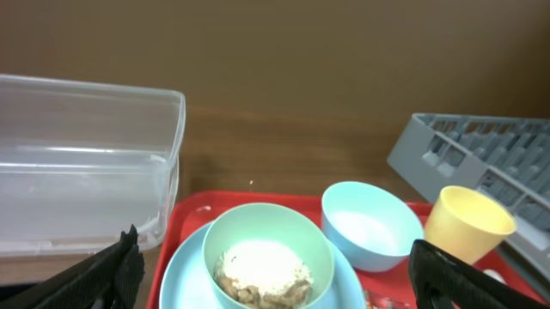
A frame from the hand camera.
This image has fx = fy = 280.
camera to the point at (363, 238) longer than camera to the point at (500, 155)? Nope.
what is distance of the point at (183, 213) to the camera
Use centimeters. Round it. 33 centimeters.
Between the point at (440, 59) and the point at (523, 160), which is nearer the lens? The point at (523, 160).
